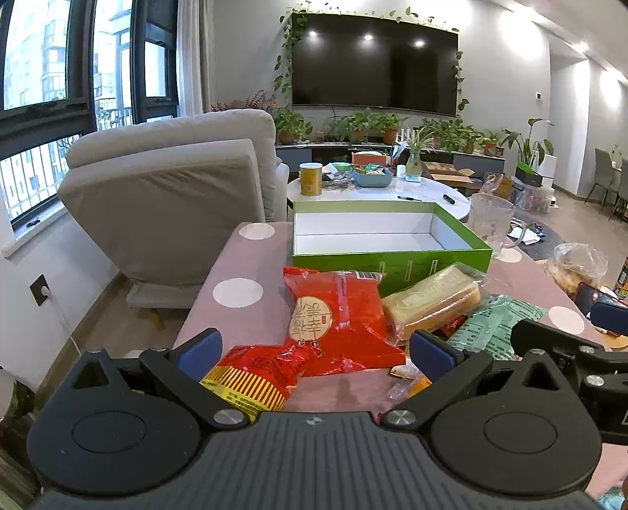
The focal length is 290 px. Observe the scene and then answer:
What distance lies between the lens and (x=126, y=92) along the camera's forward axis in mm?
1318

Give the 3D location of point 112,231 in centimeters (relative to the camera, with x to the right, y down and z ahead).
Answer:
(-54.9, -8.7, 66.3)

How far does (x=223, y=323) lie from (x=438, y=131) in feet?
8.97

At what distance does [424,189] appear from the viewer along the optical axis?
1.19 metres

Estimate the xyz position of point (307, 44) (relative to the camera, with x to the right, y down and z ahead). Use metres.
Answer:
(-0.059, -1.882, 2.025)

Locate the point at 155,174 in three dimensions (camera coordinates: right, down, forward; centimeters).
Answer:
(-34.0, -19.0, 54.2)

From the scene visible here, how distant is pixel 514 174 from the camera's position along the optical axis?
2537 mm

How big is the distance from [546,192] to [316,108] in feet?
7.78

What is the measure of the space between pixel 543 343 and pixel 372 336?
18.3 centimetres

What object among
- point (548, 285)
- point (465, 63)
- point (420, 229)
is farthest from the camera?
point (465, 63)

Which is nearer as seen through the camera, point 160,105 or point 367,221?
point 367,221

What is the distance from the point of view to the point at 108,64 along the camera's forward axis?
1047mm

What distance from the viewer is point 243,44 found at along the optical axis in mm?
2008

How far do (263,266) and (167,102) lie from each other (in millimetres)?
2131

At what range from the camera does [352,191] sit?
113.2 centimetres

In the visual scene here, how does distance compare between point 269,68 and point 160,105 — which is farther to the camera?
point 269,68

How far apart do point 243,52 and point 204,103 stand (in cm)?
60.2

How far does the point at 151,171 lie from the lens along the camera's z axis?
0.54 metres

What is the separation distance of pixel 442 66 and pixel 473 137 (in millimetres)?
754

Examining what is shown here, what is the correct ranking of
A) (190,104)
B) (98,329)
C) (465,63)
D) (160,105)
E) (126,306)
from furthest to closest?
(465,63) → (190,104) → (160,105) → (126,306) → (98,329)

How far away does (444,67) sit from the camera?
2.13 meters

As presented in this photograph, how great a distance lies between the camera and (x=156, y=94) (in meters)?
1.73
